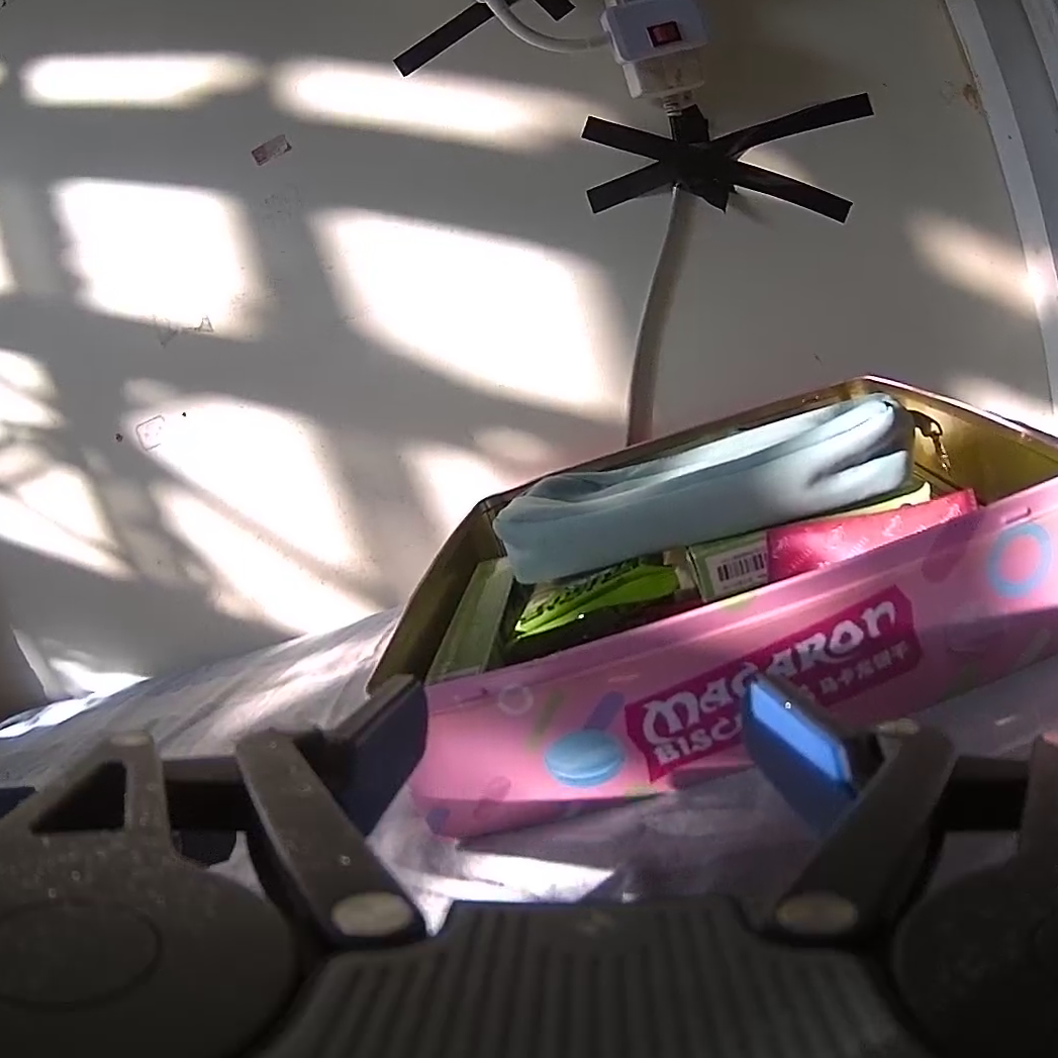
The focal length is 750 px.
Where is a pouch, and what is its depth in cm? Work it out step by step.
Location: (706, 479)
Edge pixels: (502, 544), (913, 437)
Span in pixels = sqrt((913 - 502)^2 + (544 - 437)^2) = 425 px
True span: about 21.4 cm
Distance from the camera = focal length * true span / span in pixels = 750 * 21.4 / 425 = 37.8 cm
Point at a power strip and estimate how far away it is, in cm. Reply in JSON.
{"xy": [647, 13], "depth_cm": 42.2}
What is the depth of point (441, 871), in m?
0.272
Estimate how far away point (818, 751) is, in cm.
10.3
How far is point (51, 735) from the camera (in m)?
0.574
